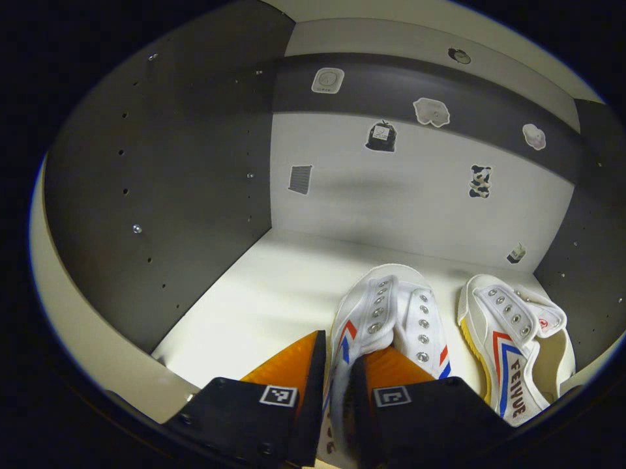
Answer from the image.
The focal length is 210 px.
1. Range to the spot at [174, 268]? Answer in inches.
6.0 inches
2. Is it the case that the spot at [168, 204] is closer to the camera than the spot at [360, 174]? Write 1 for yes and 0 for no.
1
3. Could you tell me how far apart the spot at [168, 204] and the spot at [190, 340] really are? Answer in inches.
5.2 inches
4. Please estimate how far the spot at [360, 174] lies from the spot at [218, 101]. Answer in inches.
7.5 inches
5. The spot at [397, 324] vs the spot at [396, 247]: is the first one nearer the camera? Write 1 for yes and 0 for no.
1
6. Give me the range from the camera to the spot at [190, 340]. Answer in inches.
5.6 inches
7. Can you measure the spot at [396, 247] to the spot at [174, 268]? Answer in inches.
11.1 inches
